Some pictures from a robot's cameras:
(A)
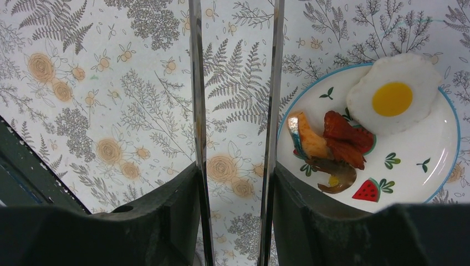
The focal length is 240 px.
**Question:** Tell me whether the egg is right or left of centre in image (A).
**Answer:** Right.

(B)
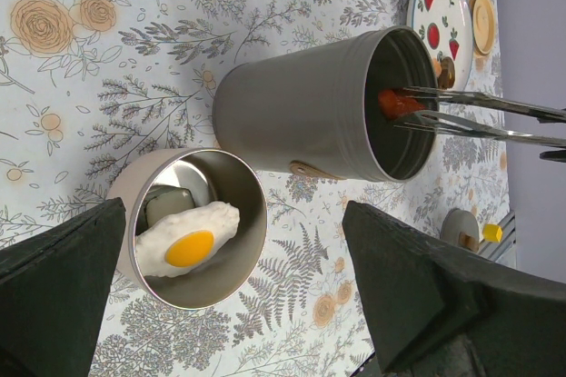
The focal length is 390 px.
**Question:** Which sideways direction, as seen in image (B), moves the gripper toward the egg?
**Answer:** Left.

